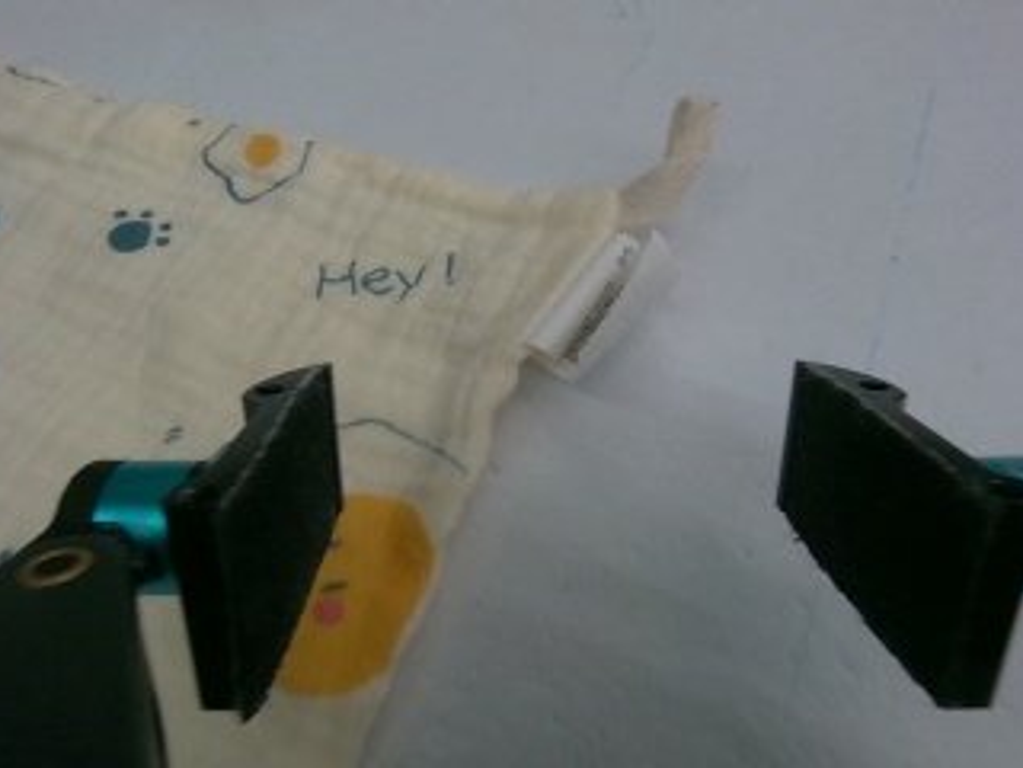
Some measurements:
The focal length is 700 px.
Q: What is the depth value of the cloth? [inches] No need to be exact.
A: 7
Q: Looking at this photo, what's the depth of the small white tag? [inches] No need to be exact.
A: 6
